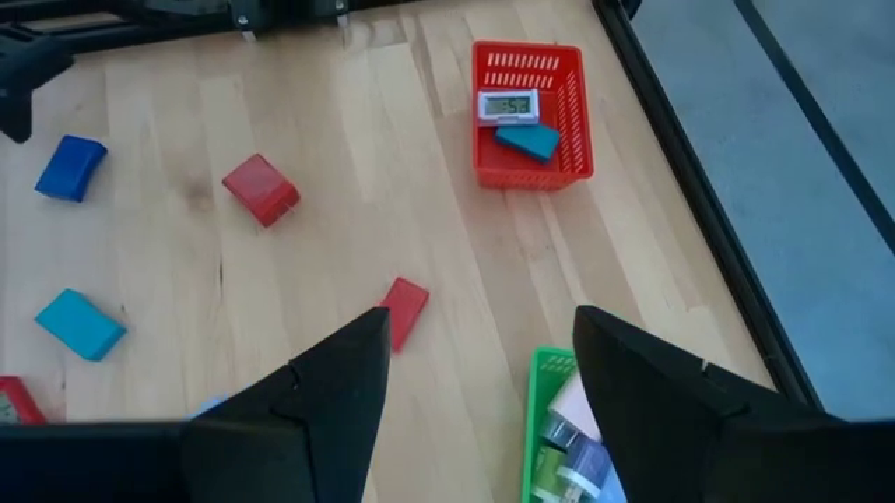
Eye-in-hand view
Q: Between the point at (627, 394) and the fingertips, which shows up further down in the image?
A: The point at (627, 394)
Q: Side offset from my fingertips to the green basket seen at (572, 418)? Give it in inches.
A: Right 3.5in
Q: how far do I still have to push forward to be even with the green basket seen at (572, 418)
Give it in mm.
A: 188mm
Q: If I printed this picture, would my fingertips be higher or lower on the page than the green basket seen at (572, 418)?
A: Higher
